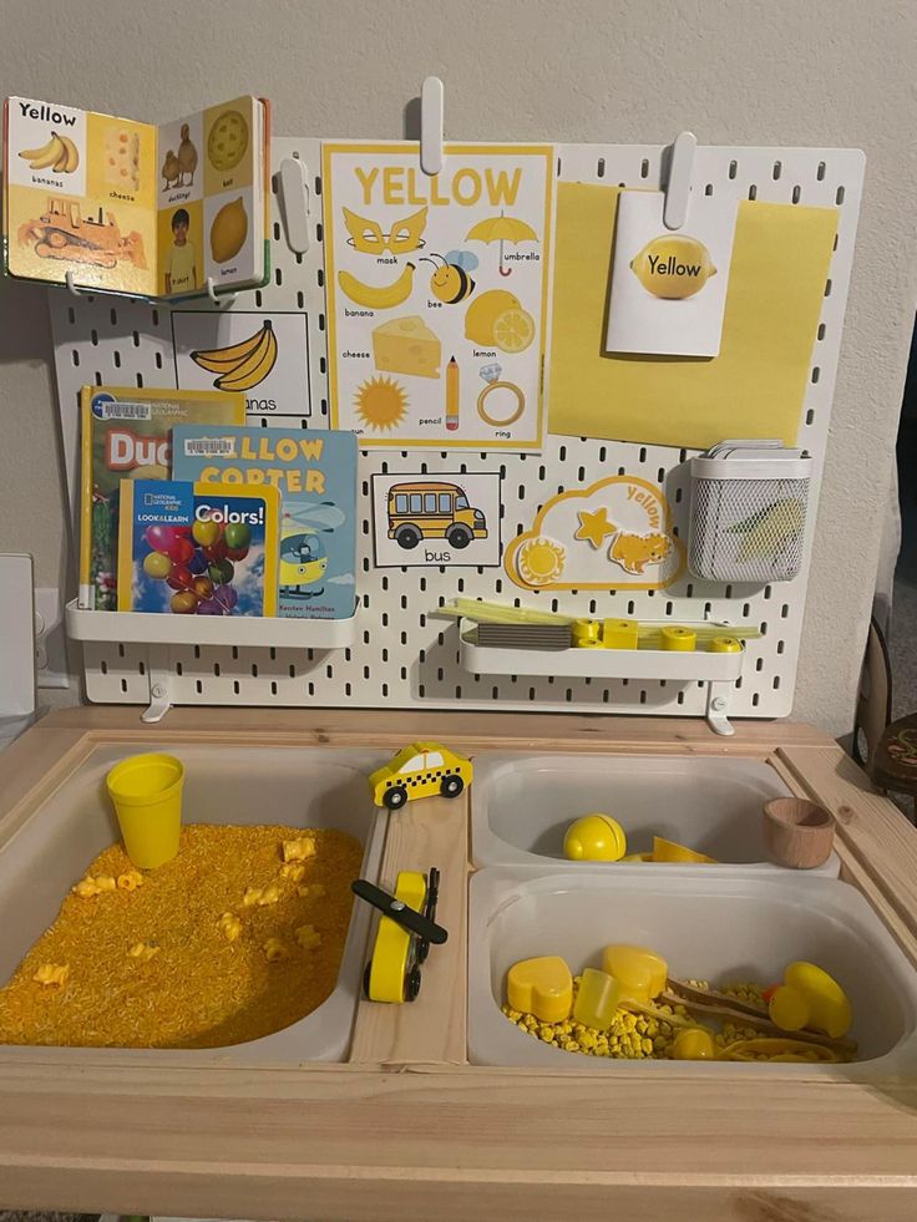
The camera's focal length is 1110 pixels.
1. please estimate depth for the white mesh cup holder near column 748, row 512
Around 96.9 cm.
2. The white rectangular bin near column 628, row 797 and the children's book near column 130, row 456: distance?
My estimate is 54.6 cm.
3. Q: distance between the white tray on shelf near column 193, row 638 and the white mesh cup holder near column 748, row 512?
About 50.3 cm apart.
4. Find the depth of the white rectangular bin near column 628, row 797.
Its depth is about 100.4 cm.
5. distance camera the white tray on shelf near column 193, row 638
About 100.0 cm.
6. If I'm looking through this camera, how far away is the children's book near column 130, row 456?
The camera is 101.0 cm from the children's book near column 130, row 456.
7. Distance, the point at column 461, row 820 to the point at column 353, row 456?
Straight line: 33.8 cm.
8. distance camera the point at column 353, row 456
Maybe 100.2 cm.
